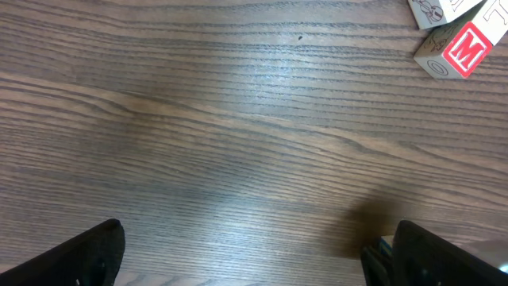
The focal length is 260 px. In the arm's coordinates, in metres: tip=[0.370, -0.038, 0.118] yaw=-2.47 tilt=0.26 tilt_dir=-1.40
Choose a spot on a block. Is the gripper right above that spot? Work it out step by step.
Block: at (454, 50)
Spot straight below the gripper: (234, 150)
Offset right in the picture ≈ 0.160 m
Offset up in the picture ≈ 0.081 m
Picture right, in the arm's axes = (cos(yaw), sin(yaw)) = (cos(-2.47), sin(-2.47)) = (-0.783, -0.622)
Picture up, in the arm's axes = (-sin(yaw), cos(yaw)) = (0.622, -0.783)
Move = offset right × picture right + offset up × picture up = 0.160 × (-0.783, -0.622) + 0.081 × (0.622, -0.783) = (-0.075, -0.163) m
Goal = tip + move = (0.370, -0.038) + (-0.075, -0.163) = (0.295, -0.201) m
Length of the move = √((-0.075)² + (-0.163)²) = 0.179 m
Lined up (within 0.02 m)? 0.179 ≥ 0.02, so no
